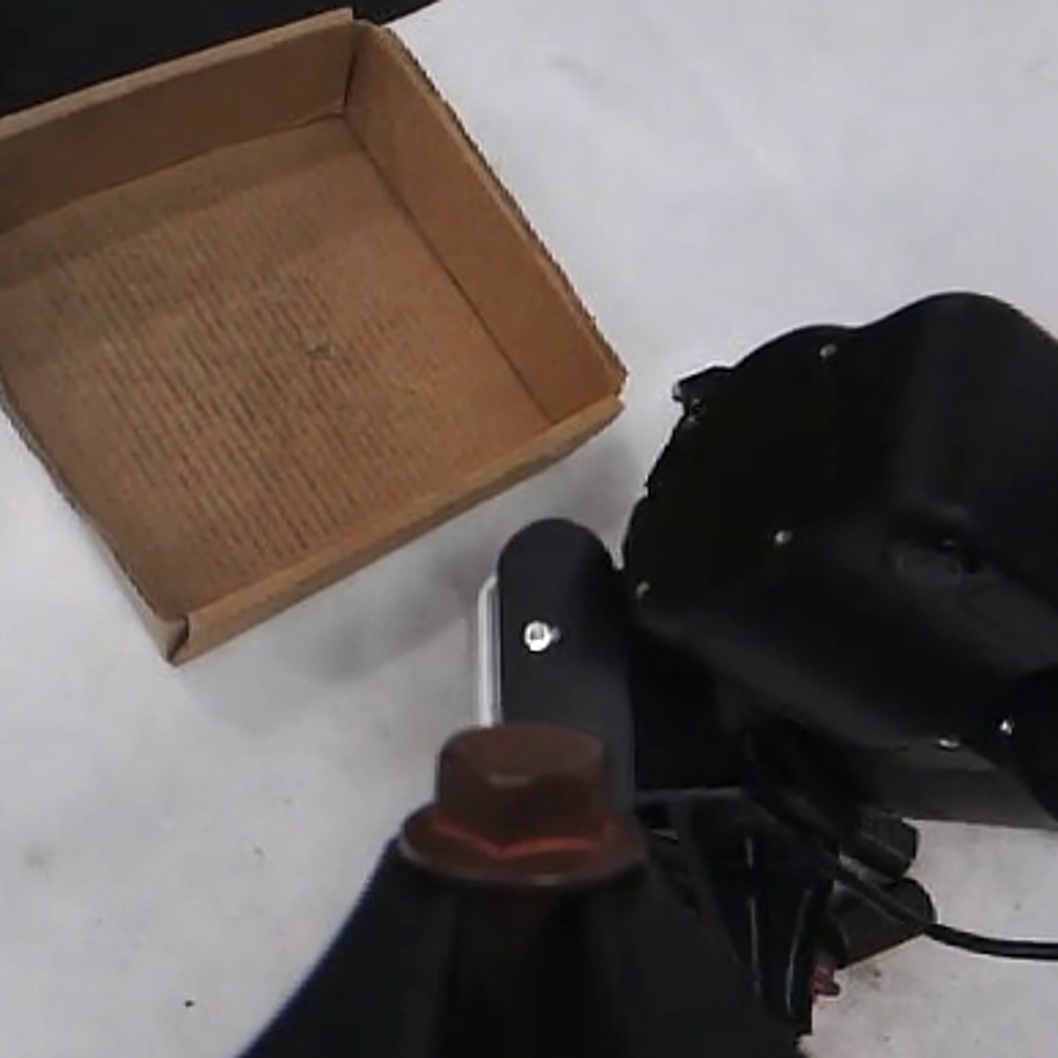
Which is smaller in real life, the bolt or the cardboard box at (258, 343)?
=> the bolt
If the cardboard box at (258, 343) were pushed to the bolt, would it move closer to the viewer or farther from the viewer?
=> closer
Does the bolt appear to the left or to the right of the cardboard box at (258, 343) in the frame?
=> right
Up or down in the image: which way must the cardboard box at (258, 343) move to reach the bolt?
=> down
